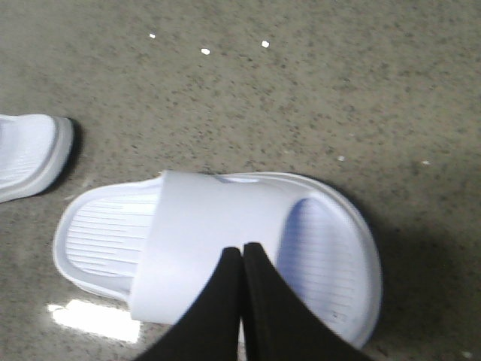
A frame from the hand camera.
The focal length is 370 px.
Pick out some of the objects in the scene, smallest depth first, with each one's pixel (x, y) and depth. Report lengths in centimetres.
1. white slipper: [152, 246], 20.3 cm
2. white slipper: [34, 149], 34.3 cm

